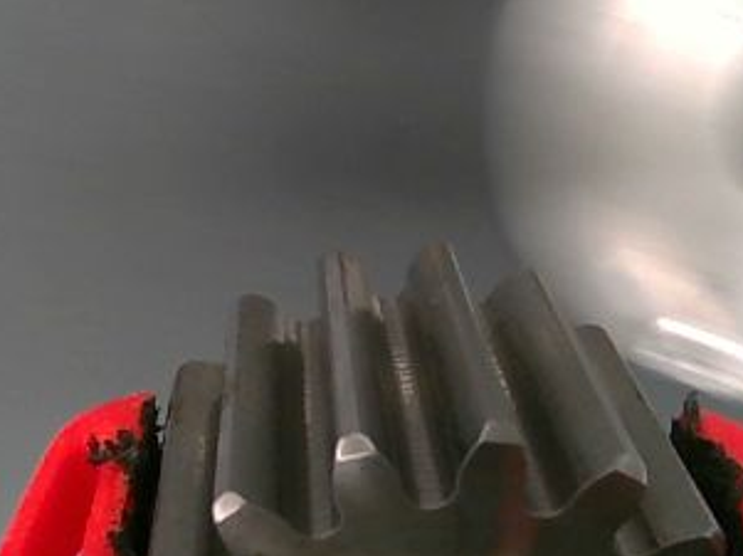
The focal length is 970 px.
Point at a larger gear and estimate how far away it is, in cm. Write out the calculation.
Position in the image: (435, 552)
Endpoints: (156, 516), (709, 516)
Size in pixels = 709 − 156 = 553 px
Physical size ≈ 4.3 cm
Depth = focal length × physical size ÷ size in pixels = 970 × 4.3 ÷ 553 = 7.5 cm
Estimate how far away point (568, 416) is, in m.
0.075
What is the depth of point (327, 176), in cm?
19.5
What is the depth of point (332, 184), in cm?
19.6
